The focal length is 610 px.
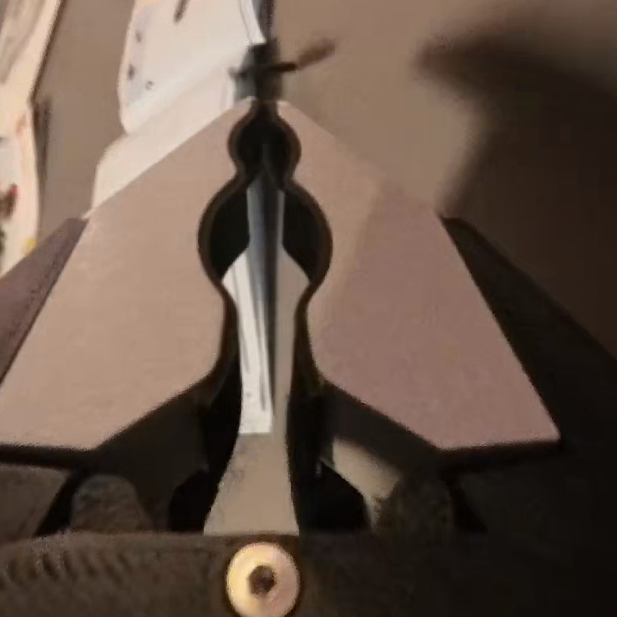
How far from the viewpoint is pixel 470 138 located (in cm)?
14.5

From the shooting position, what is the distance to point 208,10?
229 mm

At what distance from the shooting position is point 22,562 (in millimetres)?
56

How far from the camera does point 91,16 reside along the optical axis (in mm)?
357

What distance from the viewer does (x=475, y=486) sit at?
68 millimetres

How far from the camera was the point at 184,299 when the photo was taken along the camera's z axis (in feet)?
0.272

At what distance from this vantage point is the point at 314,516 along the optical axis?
17.0 cm

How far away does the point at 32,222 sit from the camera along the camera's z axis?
355mm
